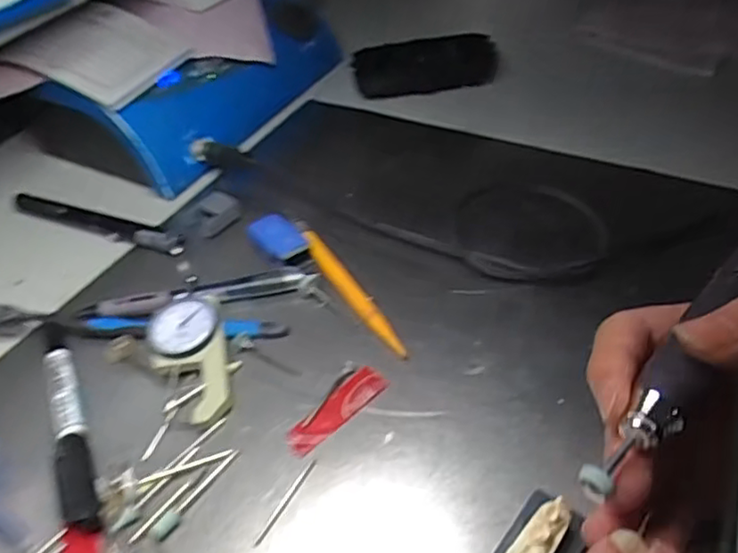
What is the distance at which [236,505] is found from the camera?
0.928 ft

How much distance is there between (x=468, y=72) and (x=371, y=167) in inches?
5.75

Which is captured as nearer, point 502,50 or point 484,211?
point 484,211

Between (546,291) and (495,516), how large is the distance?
13.5 centimetres

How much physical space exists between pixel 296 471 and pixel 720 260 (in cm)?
25.7

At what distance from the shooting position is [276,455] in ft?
0.984

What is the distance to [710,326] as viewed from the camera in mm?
196

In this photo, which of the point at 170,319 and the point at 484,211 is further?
the point at 484,211

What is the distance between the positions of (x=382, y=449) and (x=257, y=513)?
0.200 ft

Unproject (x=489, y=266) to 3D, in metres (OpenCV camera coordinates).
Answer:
(0.067, -0.005, 0.361)

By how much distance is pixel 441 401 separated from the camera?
311mm

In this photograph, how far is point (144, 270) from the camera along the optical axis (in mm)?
414

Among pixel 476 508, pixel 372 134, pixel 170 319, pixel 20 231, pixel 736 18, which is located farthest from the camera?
pixel 736 18

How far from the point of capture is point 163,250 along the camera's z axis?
412mm

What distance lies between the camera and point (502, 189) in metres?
0.398

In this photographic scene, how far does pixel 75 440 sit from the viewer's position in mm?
305

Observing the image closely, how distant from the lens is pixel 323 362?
33.5cm

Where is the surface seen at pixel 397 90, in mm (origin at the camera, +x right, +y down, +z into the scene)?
(24, -154, 539)

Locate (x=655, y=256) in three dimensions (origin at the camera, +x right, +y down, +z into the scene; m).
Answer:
(0.162, -0.012, 0.370)

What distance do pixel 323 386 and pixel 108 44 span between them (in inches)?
11.43

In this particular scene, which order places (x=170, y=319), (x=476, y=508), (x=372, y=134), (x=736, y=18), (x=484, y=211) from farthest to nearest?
(x=736, y=18)
(x=372, y=134)
(x=484, y=211)
(x=170, y=319)
(x=476, y=508)

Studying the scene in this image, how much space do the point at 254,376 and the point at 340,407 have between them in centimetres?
5.1
